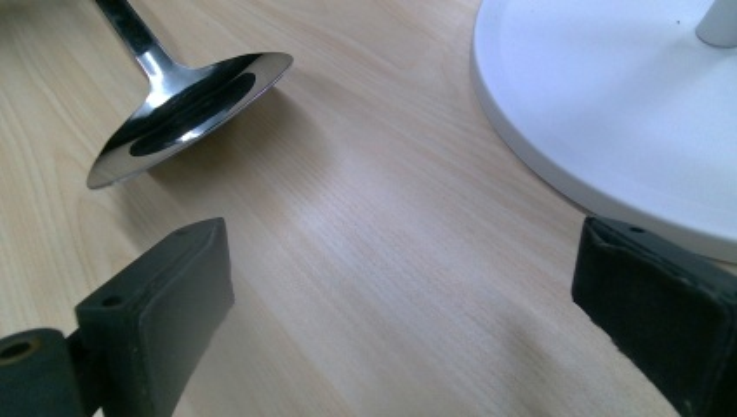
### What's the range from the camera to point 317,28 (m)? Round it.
About 0.22m.

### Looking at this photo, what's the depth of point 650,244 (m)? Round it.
About 0.08m.

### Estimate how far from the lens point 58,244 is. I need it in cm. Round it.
About 17cm.

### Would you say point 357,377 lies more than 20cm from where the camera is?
Nope.

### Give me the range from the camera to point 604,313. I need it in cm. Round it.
About 9cm.

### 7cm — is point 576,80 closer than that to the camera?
Nope.

